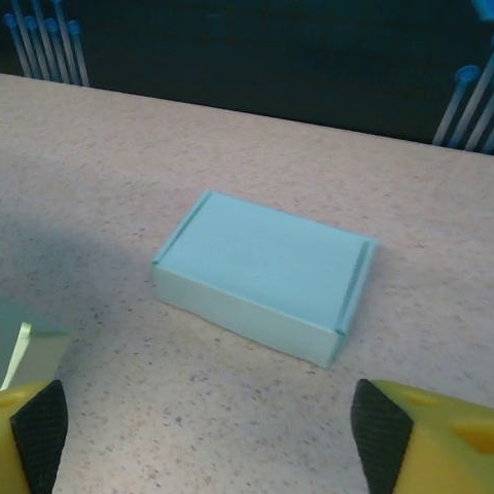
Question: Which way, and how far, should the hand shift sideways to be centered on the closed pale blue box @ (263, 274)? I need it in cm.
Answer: 4.4 cm to the right

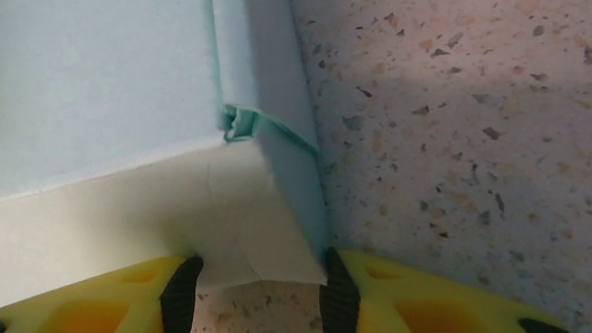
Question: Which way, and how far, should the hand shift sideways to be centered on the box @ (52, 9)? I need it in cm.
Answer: 4.2 cm to the left

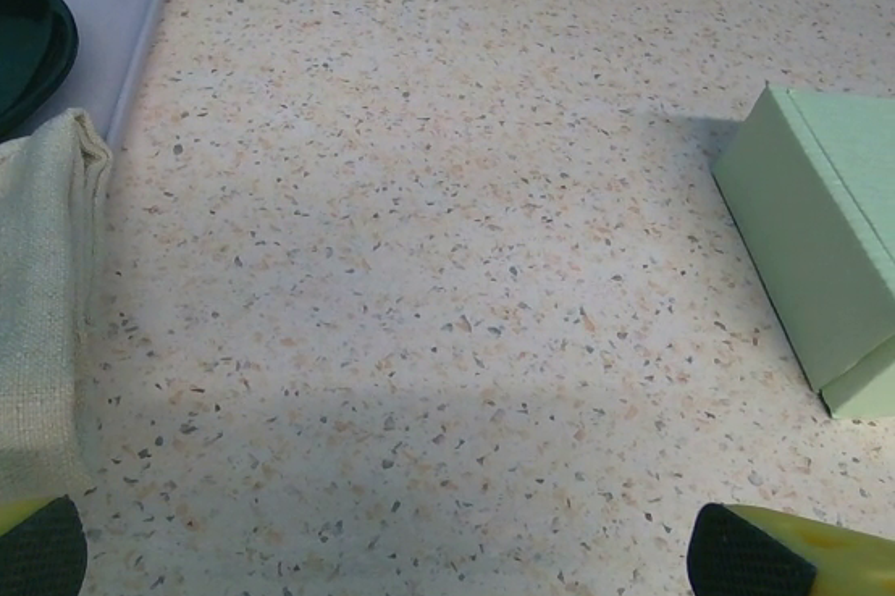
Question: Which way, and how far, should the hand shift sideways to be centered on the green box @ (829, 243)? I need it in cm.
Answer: 13.3 cm to the right

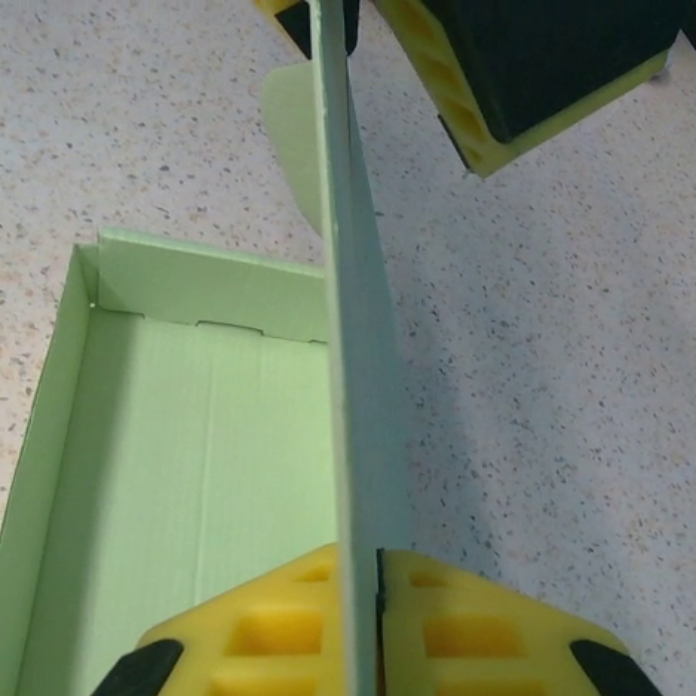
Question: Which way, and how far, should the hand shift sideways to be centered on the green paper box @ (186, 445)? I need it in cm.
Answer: 6.5 cm to the left

